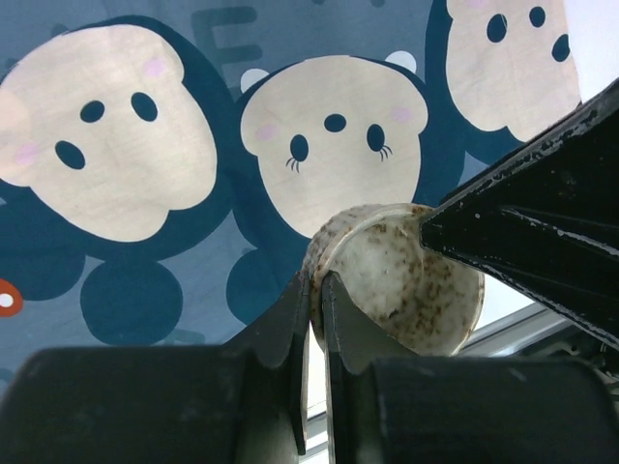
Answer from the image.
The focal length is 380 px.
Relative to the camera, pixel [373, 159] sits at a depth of 27.8 cm.
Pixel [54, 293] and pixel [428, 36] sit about 32.1 cm from each other.
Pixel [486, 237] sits 12.4 cm from the camera.
